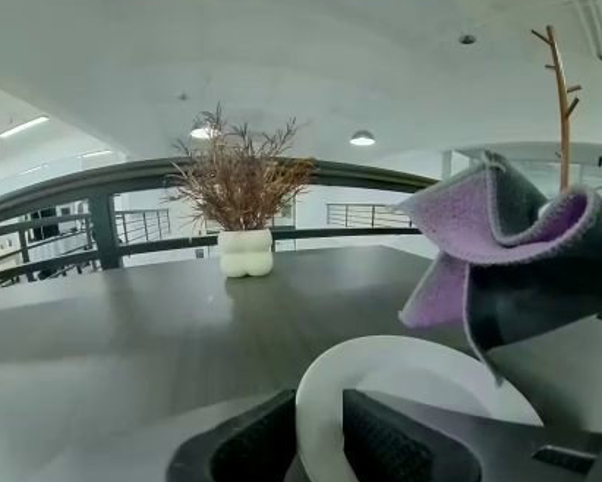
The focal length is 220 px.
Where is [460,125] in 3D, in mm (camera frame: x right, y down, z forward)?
(2992, -2384, 3548)

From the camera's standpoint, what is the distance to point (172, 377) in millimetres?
142

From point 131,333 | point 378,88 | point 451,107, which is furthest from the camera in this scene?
point 378,88

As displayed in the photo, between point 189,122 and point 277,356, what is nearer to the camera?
point 277,356

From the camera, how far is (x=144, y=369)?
0.484 ft

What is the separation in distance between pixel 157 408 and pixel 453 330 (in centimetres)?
27.6

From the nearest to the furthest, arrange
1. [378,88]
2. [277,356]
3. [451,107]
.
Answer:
[277,356], [451,107], [378,88]

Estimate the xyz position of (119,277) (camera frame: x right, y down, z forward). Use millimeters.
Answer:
(-397, 64, 410)

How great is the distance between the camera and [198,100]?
4.31 metres

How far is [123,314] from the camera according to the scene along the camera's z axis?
0.808 feet

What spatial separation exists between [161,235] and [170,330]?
7003 mm

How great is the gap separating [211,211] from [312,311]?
222 millimetres

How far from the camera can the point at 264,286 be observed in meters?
0.34

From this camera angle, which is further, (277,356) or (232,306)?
(232,306)

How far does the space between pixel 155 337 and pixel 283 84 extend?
525.4 centimetres

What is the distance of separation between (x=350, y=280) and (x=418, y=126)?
5446mm

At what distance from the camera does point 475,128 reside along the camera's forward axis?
130.12 inches

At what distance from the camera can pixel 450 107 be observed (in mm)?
3589

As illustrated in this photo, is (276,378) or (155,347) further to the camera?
(155,347)

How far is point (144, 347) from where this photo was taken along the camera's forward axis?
178mm

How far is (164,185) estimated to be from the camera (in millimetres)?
586

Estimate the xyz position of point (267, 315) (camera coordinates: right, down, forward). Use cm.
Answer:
(-4.0, 8.6, 24.7)

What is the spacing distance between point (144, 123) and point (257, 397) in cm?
566.7
